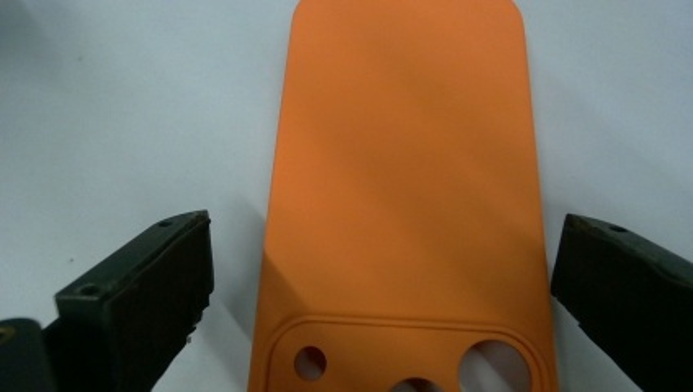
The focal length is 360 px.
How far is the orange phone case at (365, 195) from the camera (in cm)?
9.8
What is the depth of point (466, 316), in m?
0.09
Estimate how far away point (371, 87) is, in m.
0.11
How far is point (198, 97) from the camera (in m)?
0.12
